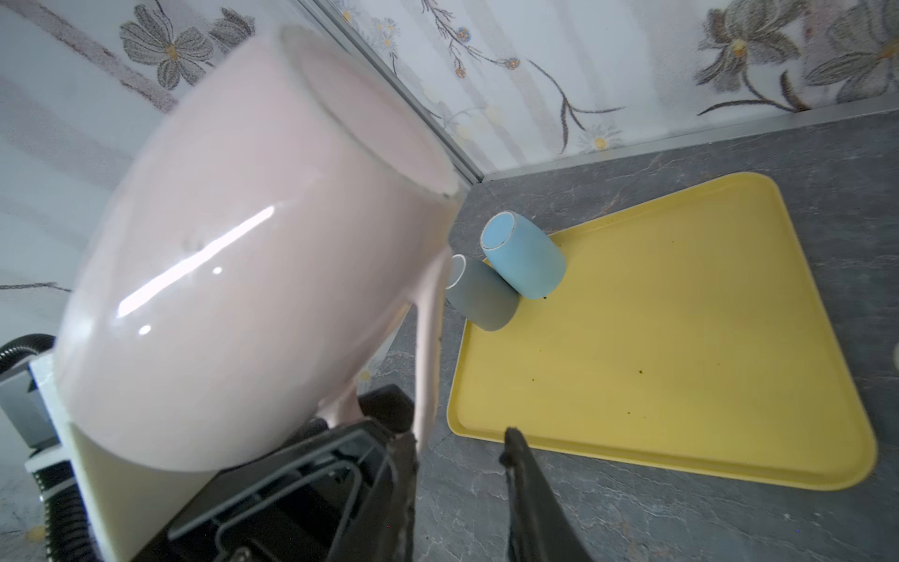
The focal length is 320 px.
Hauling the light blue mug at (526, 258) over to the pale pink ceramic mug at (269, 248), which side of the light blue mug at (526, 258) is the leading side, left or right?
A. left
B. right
A

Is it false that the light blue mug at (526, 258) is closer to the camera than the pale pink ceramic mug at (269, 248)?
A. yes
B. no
A

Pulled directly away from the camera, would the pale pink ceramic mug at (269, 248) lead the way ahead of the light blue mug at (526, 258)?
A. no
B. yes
A

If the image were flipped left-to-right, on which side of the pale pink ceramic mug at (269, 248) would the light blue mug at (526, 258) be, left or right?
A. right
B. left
B

